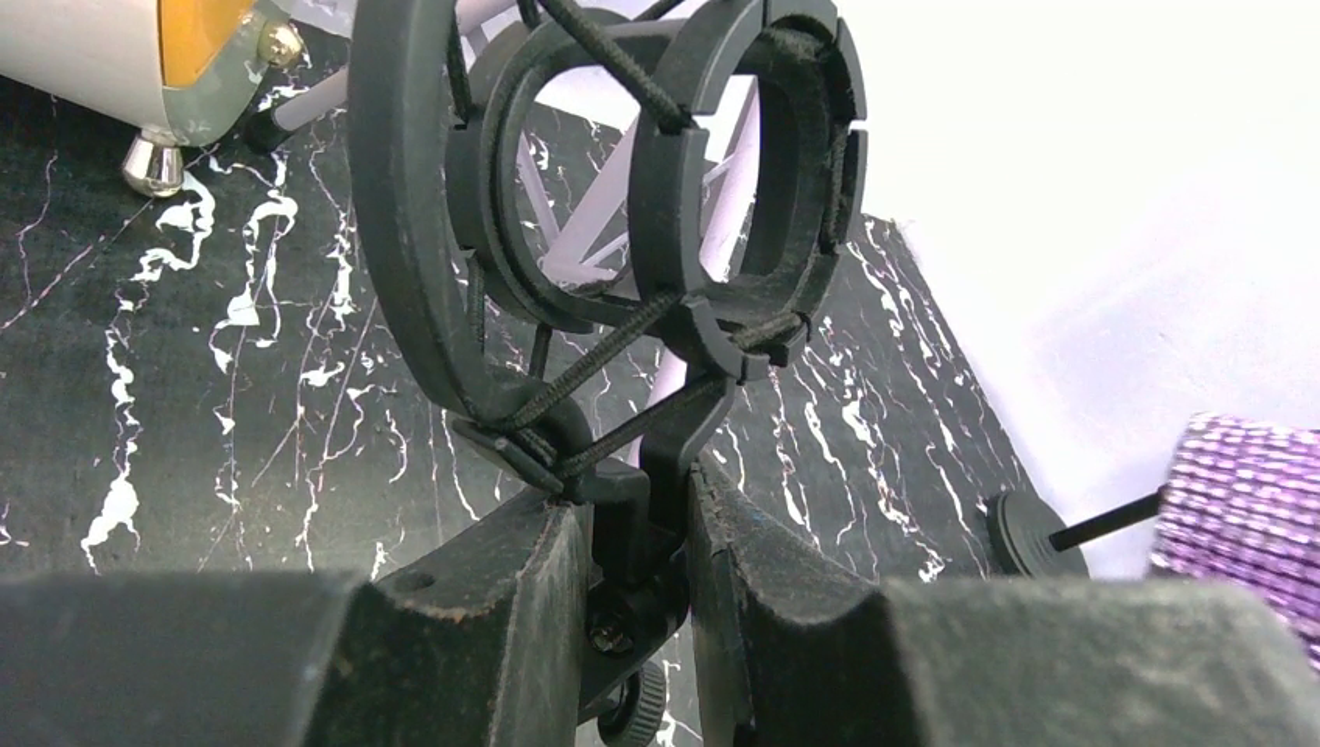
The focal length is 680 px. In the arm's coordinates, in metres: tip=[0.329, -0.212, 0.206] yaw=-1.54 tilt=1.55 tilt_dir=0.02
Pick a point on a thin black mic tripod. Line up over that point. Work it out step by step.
Thin black mic tripod: pixel (673, 444)
Where the gripper would land: (637, 460)
Gap right in the image ≈ -0.005 m (as if seen from straight overhead; perspective puts the point's pixel right of the landing spot)
Gap up in the image ≈ -0.010 m (as if seen from straight overhead; perspective puts the point's pixel above the landing spot)
Image right, in the arm's axes = (cos(yaw), sin(yaw)) = (cos(-1.54), sin(-1.54)) = (0.031, -1.000)
Image up, in the arm's axes = (-sin(yaw), cos(yaw)) = (1.000, 0.031)
Move = gap right × image right + gap up × image up = -0.005 × (0.031, -1.000) + (-0.010) × (1.000, 0.031) = (-0.010, 0.005) m
New position = tip + move = (0.329, -0.212) + (-0.010, 0.005) = (0.319, -0.207) m
Distance to move = √((-0.010)² + 0.005²) = 0.011 m
Lined up to begin with (within 0.02 m)? 0.011 < 0.02, so yes
